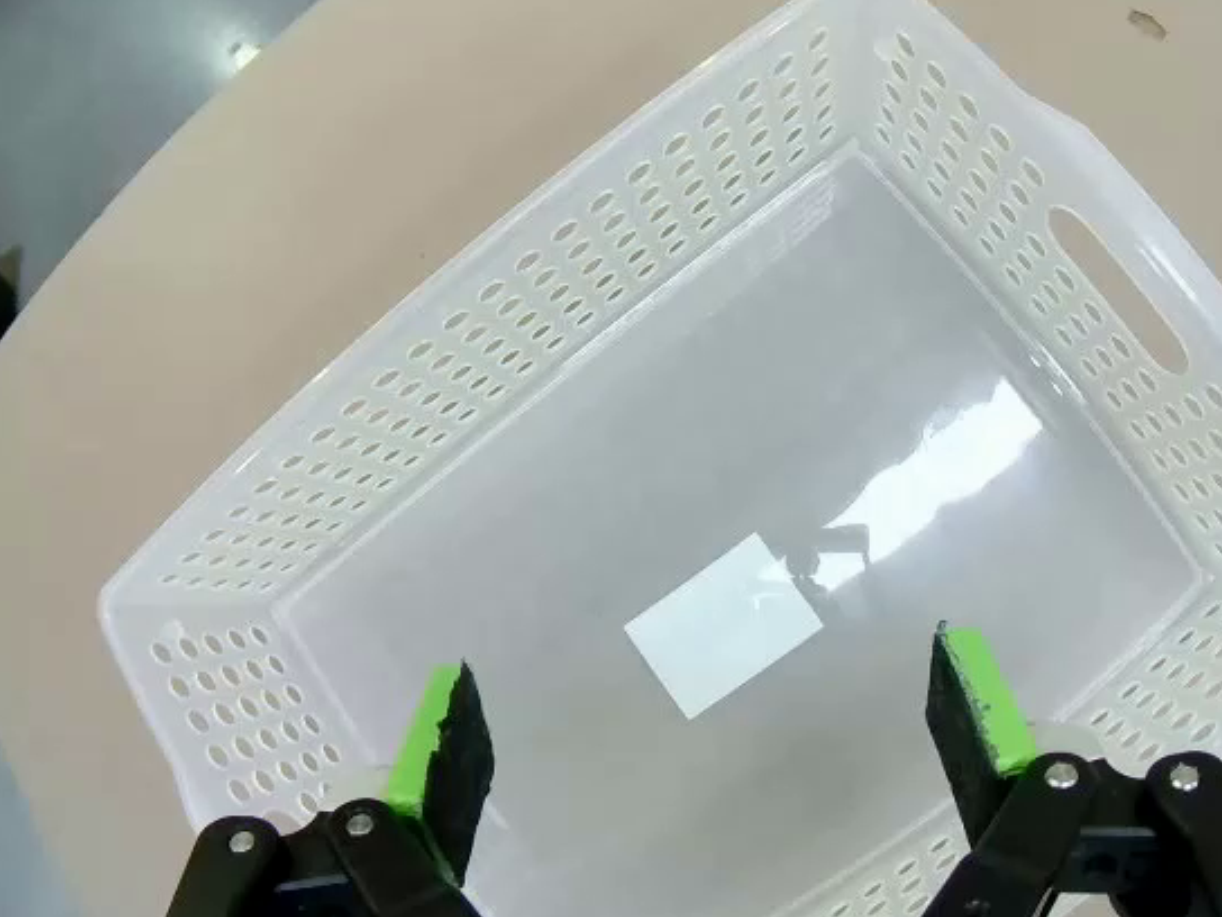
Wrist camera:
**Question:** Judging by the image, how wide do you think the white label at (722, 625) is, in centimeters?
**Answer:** 3.7

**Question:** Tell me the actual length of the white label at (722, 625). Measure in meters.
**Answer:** 0.052

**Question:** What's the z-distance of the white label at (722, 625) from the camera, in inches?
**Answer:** 9.7

